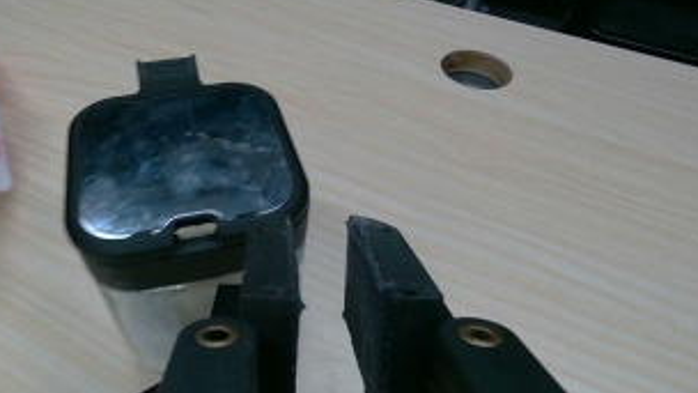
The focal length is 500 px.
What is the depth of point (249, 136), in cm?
16.0
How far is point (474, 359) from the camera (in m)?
0.06
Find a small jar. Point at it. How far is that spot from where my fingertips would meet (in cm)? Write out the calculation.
Where the fingertips would meet: pixel (316, 256), depth ≈ 11.2 cm
Small jar: pixel (187, 175), depth ≈ 15.0 cm
Ahead = object depth - fingertip depth = 15.0 - 11.2 = 3.8 cm
Right of the fingertips ≈ -3.6 cm
Down from the fingertips ≈ -2.2 cm
Total distance = sqrt(ahead^2 + right^2 + down^2) = sqrt(3.8^2 + (-3.6)^2 + (-2.2)^2) = 5.7 cm
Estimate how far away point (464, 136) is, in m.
0.30
